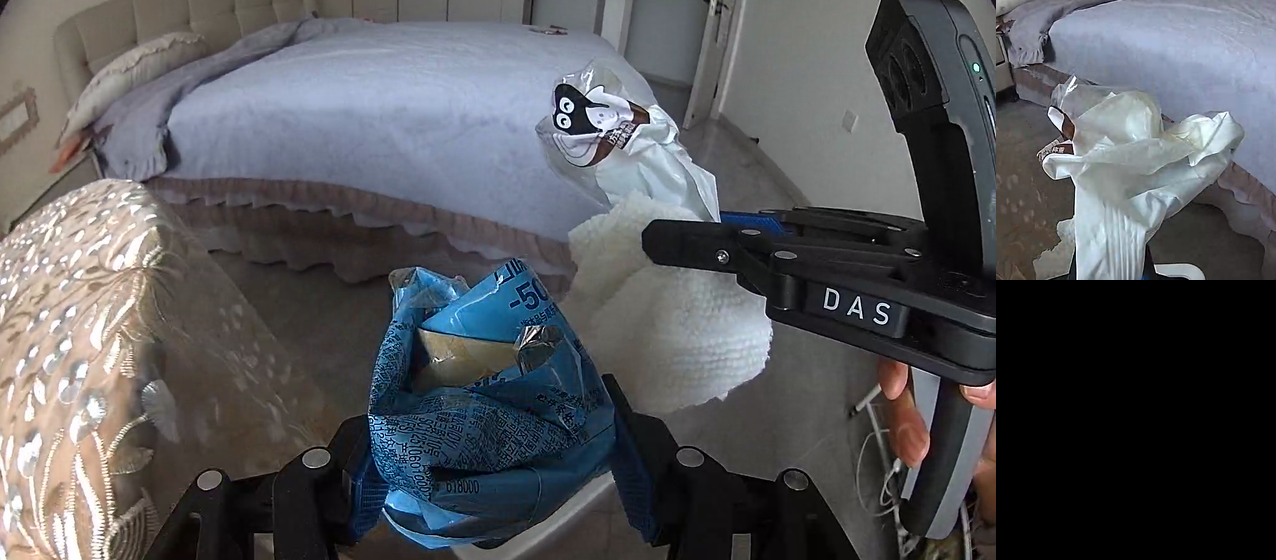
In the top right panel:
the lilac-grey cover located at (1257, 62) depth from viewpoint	53 centimetres
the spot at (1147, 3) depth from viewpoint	114 centimetres
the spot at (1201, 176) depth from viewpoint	12 centimetres
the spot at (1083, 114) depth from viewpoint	12 centimetres
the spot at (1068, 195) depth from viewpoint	97 centimetres
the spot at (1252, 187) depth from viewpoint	57 centimetres
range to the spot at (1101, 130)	12 centimetres
